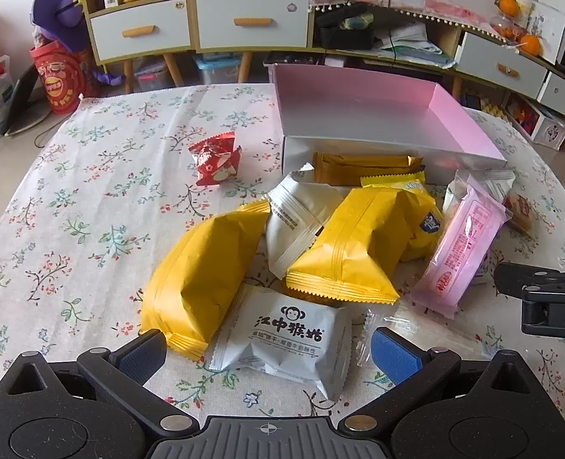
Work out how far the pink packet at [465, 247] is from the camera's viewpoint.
19.4 cm.
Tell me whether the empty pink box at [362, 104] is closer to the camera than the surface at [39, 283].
No.
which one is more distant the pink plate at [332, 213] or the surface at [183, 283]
Not in the image.
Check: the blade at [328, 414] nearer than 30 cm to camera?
Not found.
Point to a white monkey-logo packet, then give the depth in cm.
[290, 335], 18.2 cm
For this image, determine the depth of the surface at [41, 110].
109.4 cm.
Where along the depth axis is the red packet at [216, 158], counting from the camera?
27.6 cm.
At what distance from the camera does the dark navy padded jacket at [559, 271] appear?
Not in the image.
